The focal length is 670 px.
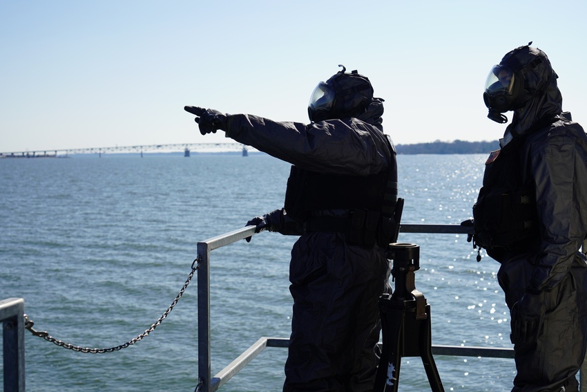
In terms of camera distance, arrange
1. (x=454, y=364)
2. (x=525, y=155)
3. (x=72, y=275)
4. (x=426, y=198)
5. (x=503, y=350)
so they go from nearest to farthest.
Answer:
(x=525, y=155)
(x=503, y=350)
(x=454, y=364)
(x=72, y=275)
(x=426, y=198)

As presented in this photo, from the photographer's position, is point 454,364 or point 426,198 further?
point 426,198

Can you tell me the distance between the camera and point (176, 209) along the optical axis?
1681 inches

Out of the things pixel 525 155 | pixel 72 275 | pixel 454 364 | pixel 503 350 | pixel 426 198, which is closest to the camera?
pixel 525 155

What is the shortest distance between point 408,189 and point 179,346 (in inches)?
2055

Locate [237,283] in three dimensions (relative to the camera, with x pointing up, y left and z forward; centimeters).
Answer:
(-249, 160, 1904)

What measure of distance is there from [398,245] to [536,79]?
116cm

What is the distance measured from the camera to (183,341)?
46.2 ft

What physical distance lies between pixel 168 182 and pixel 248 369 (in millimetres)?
66920

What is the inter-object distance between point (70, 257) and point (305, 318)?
22.0 meters

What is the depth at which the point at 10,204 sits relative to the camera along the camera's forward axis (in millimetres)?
46908

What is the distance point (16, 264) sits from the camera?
22786 millimetres

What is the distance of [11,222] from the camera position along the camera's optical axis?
35.2 metres

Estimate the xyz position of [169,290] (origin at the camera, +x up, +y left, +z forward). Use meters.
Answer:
(-2.60, 3.41, 18.47)

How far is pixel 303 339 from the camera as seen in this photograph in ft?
11.2

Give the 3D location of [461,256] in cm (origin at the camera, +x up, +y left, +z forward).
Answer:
(-225, -622, 2483)

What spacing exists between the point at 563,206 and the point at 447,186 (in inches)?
2826

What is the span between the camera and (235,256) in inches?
948

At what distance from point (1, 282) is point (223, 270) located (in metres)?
6.61

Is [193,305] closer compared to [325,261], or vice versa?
[325,261]

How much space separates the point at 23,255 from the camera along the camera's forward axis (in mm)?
24833

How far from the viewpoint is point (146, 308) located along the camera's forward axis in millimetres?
16631

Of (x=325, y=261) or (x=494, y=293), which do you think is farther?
(x=494, y=293)
